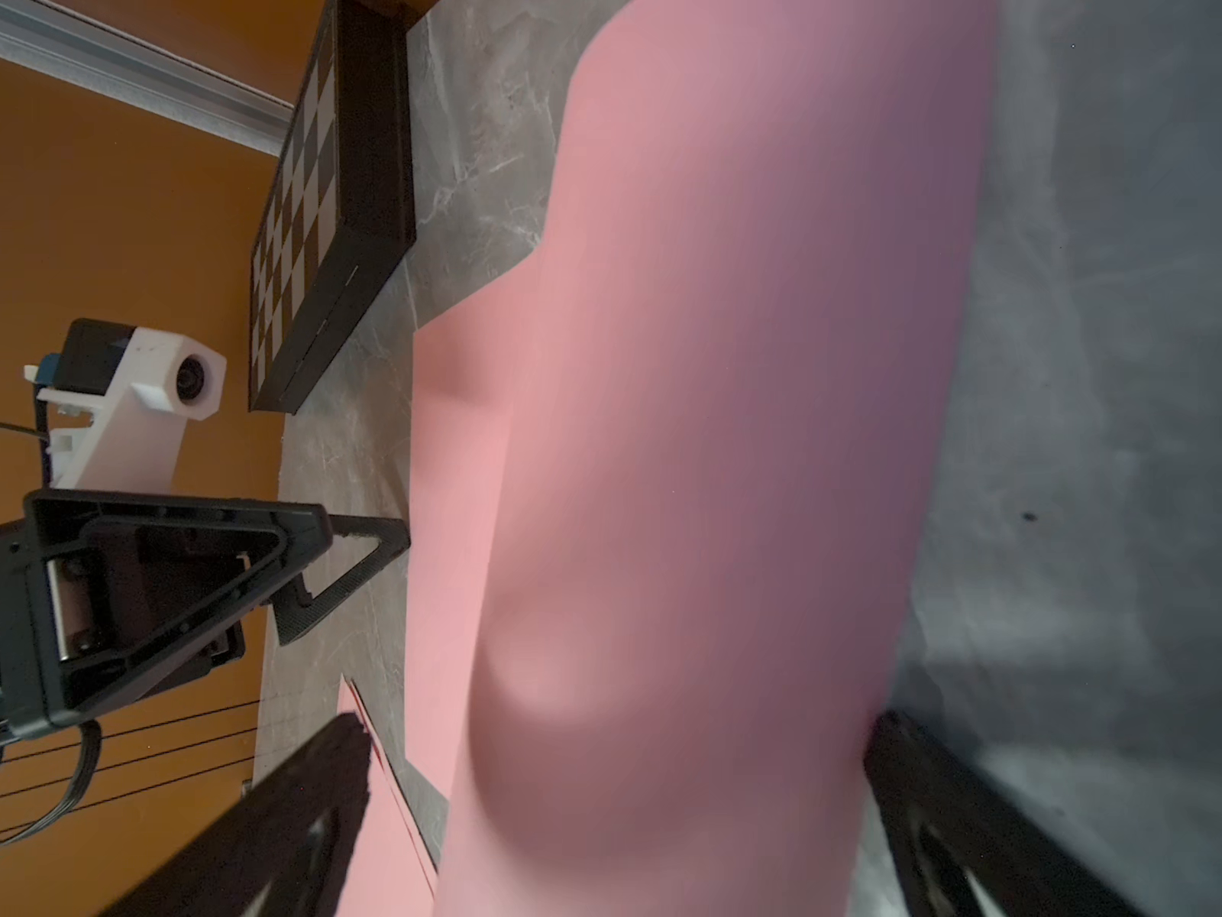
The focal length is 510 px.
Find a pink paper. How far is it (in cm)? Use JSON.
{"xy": [464, 348], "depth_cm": 23.9}
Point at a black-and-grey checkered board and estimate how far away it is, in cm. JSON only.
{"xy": [296, 231], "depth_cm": 35.1}
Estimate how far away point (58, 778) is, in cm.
53.3
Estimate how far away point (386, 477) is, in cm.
31.0
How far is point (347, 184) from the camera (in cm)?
27.4
